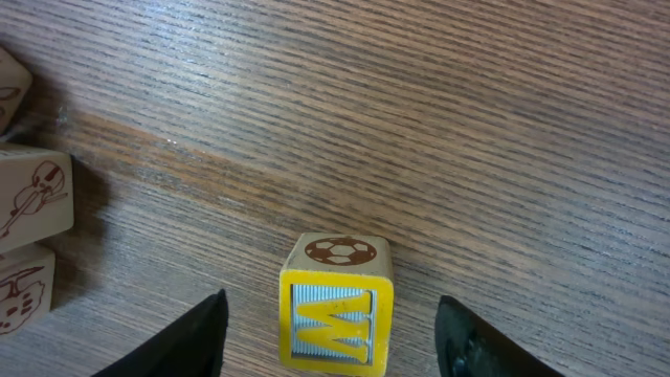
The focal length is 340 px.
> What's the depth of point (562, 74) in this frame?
About 3.9 inches
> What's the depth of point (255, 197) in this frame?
About 4.6 inches
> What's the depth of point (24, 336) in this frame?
About 5.6 inches
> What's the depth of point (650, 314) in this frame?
About 4.3 inches
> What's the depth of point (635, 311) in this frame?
About 4.3 inches
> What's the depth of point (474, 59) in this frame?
About 3.9 inches
